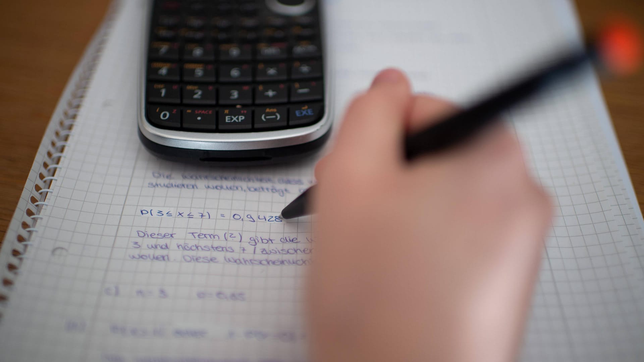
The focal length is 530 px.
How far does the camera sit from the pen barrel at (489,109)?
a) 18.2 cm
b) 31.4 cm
a
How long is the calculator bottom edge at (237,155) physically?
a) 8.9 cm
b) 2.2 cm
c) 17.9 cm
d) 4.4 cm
a
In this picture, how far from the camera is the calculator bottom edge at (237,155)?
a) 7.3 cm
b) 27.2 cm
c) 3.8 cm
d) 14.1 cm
b
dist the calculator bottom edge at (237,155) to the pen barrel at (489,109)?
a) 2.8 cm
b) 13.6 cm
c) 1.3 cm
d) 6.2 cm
b
